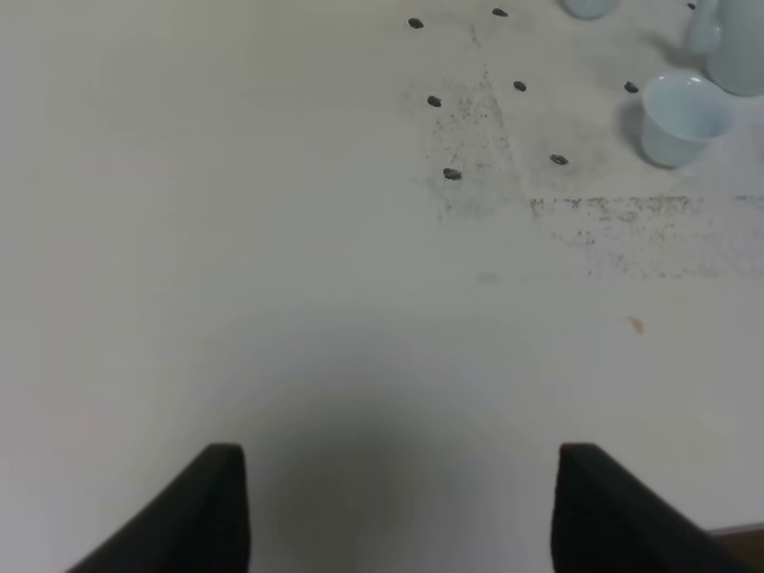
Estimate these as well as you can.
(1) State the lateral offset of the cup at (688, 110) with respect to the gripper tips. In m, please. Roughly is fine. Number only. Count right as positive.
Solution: 0.18
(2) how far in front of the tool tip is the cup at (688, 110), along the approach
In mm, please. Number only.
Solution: 344
